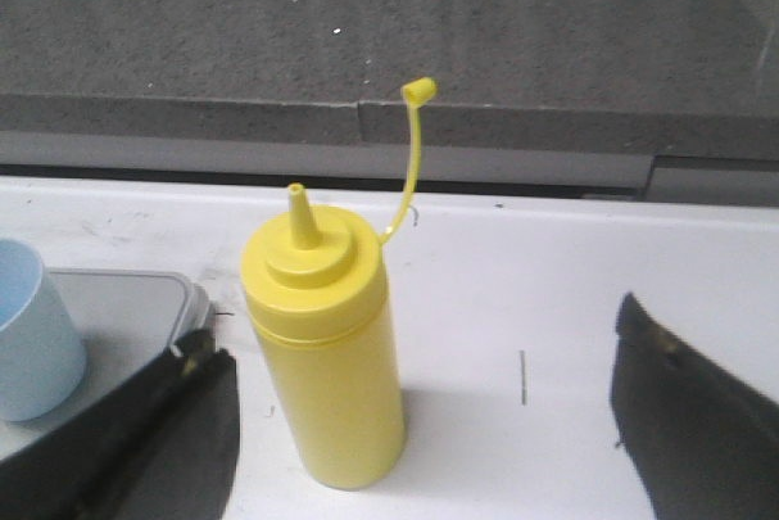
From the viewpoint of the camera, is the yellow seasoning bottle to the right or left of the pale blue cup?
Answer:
right
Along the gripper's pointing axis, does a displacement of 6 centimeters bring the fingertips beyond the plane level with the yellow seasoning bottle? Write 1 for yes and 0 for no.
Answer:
0
